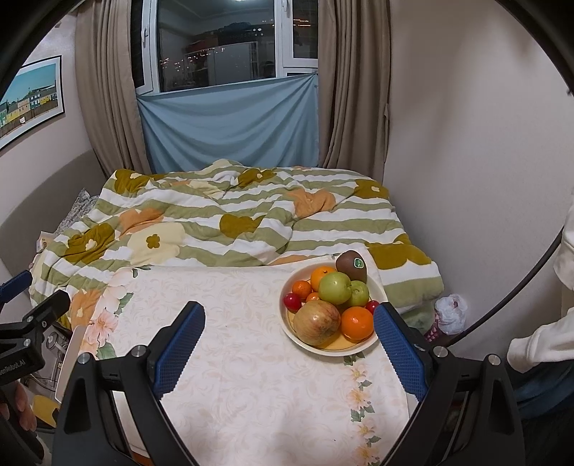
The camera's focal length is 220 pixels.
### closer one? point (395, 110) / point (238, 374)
point (238, 374)

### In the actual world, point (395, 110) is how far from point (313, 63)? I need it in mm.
619mm

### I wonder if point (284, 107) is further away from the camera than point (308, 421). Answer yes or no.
yes

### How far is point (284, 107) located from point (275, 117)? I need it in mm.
93mm

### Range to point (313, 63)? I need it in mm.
1067mm

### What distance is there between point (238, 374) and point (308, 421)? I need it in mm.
132mm

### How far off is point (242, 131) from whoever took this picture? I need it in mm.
1380mm

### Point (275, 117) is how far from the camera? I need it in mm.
1328mm

